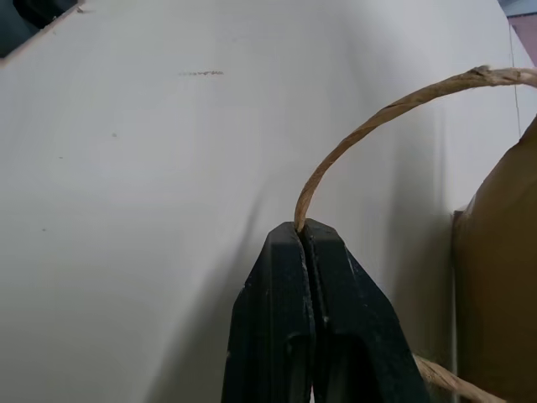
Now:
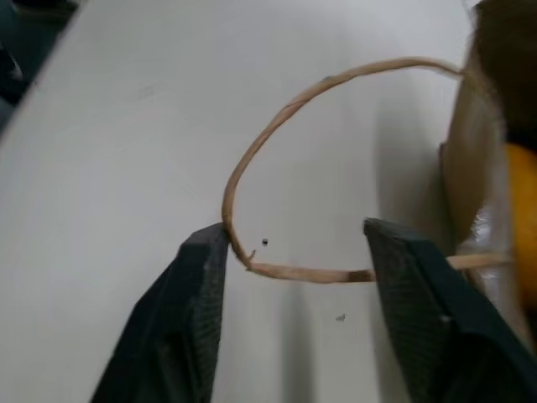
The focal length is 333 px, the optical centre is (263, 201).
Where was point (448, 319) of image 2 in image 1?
on the gripper
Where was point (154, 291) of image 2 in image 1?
on the gripper
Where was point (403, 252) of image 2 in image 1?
on the gripper
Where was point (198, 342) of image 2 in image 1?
on the gripper
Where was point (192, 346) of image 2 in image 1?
on the gripper
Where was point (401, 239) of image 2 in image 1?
on the gripper
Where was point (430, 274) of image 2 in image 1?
on the gripper
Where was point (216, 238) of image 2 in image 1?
on the gripper
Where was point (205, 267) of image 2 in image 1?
on the gripper
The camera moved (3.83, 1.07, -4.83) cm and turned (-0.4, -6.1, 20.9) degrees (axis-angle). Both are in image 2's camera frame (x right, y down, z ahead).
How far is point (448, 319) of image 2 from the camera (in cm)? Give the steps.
In image 1: it moves with the camera, so can't triangulate
Estimated depth ≈ 5.9 cm
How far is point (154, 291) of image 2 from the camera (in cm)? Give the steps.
In image 1: it moves with the camera, so can't triangulate
Estimated depth ≈ 6.8 cm
